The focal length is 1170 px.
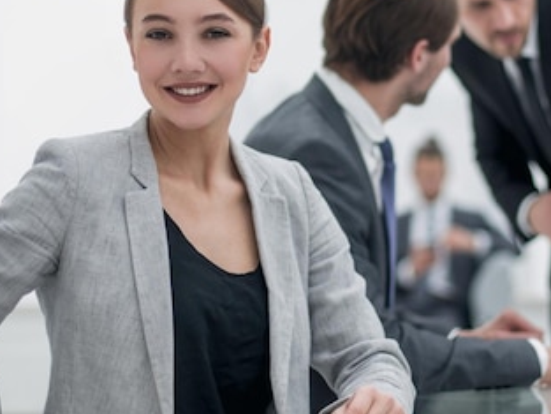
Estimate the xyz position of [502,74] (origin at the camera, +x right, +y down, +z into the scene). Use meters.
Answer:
(0.57, -0.33, 2.89)

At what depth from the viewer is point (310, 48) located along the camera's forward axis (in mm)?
6040

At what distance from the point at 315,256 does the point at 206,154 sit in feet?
0.66

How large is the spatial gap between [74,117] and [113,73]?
11.8 inches

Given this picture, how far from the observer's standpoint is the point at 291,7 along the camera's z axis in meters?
6.03

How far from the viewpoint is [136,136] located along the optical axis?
146 centimetres

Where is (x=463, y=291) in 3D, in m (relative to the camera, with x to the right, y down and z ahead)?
(0.94, 0.42, 5.80)

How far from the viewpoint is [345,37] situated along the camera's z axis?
6.83 ft

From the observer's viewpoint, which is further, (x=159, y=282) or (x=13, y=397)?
(x=13, y=397)

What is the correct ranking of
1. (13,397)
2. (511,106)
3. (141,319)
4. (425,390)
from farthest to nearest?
(13,397) > (511,106) > (425,390) > (141,319)

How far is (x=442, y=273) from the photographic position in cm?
586

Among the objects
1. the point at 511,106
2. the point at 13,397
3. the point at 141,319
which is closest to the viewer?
the point at 141,319

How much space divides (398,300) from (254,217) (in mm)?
4410

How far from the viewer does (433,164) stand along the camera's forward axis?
596 cm

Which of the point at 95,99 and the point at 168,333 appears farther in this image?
the point at 95,99

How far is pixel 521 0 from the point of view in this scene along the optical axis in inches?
110

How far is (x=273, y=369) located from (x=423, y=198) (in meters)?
4.69

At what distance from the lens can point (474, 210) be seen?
599 centimetres

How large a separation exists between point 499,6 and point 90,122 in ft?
11.8

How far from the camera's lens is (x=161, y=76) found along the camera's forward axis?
1.44m

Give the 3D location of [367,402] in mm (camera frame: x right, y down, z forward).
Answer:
(106, 227, 1348)

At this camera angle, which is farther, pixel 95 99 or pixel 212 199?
pixel 95 99

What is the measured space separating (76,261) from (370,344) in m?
0.39
